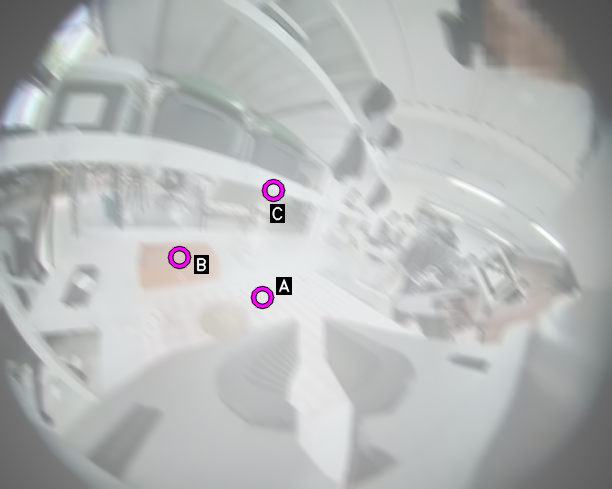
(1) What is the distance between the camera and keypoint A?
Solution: 18.1 in.
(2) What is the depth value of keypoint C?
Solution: 16.3 in.
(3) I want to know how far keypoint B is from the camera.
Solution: 14.4 in.
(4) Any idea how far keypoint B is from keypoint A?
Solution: 11.9 in.
